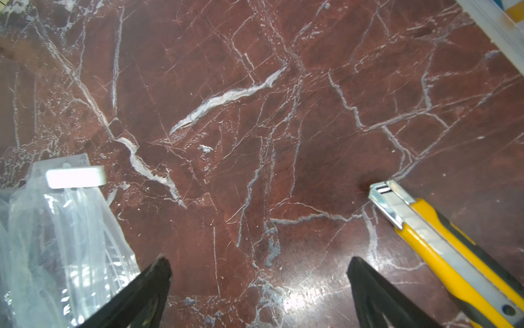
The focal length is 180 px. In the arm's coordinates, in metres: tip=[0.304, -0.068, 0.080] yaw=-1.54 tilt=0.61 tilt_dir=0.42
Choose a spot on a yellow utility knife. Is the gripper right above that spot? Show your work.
Yellow utility knife: pixel (430, 228)
Where the gripper would land: (278, 230)
Offset right in the picture ≈ 0.103 m
Offset up in the picture ≈ 0.013 m
Picture right, in the arm's axes = (cos(yaw), sin(yaw)) = (cos(-1.54), sin(-1.54)) = (0.031, -1.000)
Picture up, in the arm's axes = (-sin(yaw), cos(yaw)) = (1.000, 0.031)
Move = offset right × picture right + offset up × picture up = 0.103 × (0.031, -1.000) + 0.013 × (1.000, 0.031) = (0.016, -0.103) m
Goal = tip + move = (0.304, -0.068) + (0.016, -0.103) = (0.320, -0.171) m
Distance to move = √(0.016² + (-0.103)²) = 0.104 m
Lined up (within 0.02 m)? 0.104 ≥ 0.02, so no
